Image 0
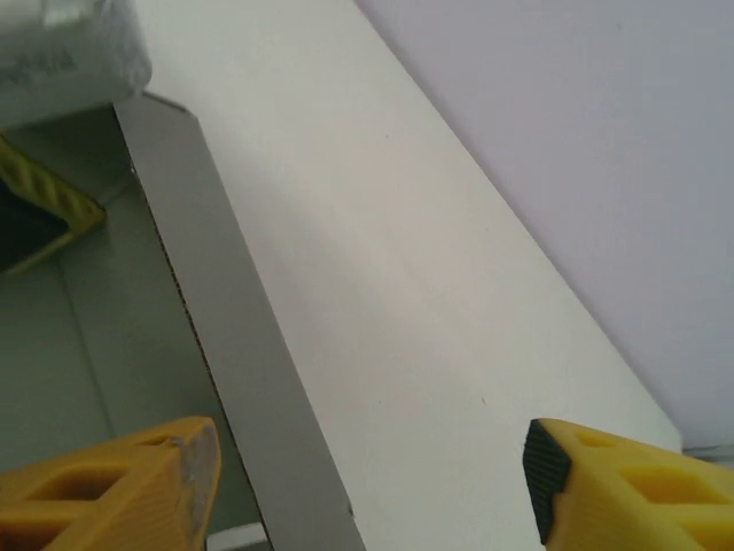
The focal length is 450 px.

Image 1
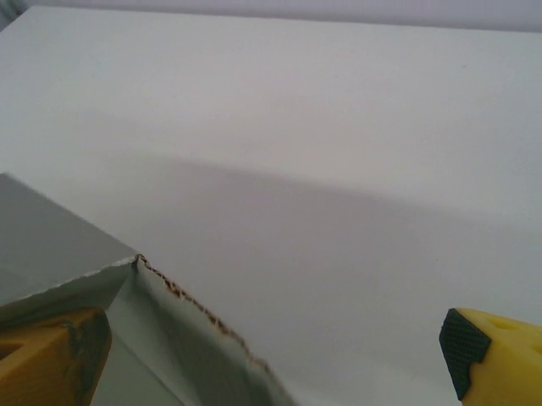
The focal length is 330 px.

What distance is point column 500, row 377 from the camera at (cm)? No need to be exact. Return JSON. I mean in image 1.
{"value_cm": 7}
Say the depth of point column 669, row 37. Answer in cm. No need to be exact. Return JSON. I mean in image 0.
{"value_cm": 35}
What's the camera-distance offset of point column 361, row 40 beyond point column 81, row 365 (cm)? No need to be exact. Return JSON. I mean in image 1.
{"value_cm": 33}
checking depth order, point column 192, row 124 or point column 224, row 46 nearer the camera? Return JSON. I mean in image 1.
{"value": "point column 192, row 124"}
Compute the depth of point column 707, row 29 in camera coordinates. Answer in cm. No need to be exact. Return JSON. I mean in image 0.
{"value_cm": 34}
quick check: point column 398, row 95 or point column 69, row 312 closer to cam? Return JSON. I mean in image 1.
{"value": "point column 69, row 312"}
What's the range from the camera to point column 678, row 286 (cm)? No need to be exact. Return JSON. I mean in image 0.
{"value_cm": 48}
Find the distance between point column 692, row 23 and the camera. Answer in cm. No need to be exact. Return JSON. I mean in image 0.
{"value_cm": 34}
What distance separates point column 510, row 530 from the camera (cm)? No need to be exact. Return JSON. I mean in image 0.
{"value_cm": 32}
